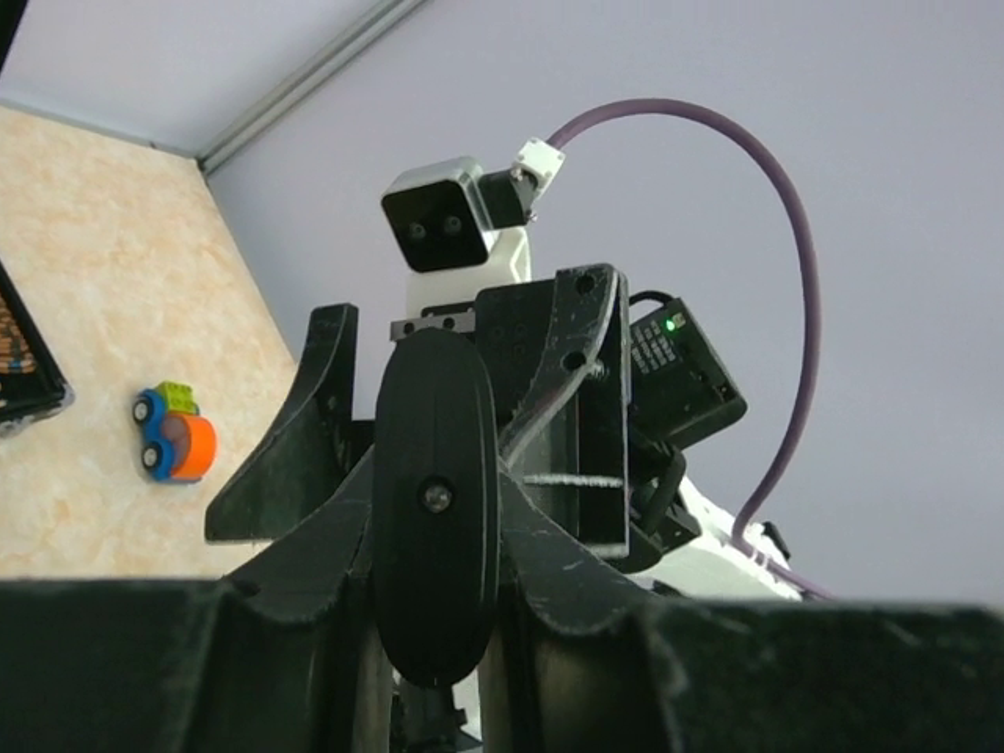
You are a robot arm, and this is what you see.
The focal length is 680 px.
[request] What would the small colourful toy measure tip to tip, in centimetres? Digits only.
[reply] 10.0
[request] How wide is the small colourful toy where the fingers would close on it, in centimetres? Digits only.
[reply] 6.6
